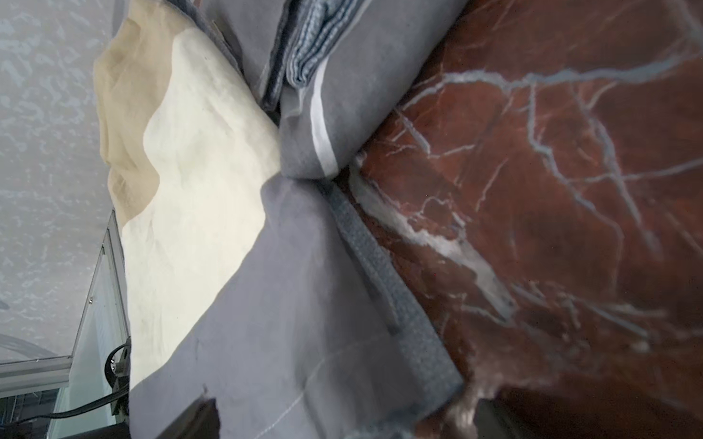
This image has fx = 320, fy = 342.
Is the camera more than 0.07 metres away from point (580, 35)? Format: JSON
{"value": true}
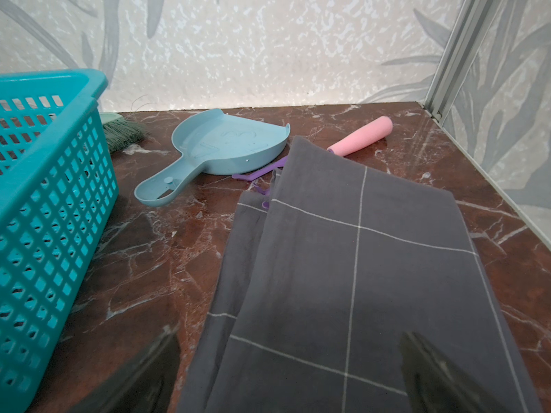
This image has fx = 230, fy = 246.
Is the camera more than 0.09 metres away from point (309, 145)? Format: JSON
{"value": true}
